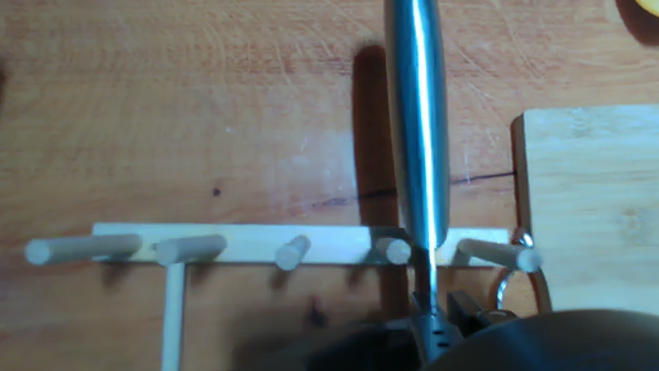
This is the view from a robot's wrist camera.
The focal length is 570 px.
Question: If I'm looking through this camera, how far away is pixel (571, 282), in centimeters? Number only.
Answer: 29.2

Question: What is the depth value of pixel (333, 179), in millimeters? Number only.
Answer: 314

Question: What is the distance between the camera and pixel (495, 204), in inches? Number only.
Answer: 12.3

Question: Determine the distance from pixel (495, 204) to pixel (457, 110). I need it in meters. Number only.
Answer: 0.056

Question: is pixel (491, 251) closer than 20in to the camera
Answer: Yep

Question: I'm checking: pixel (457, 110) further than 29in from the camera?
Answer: Nope

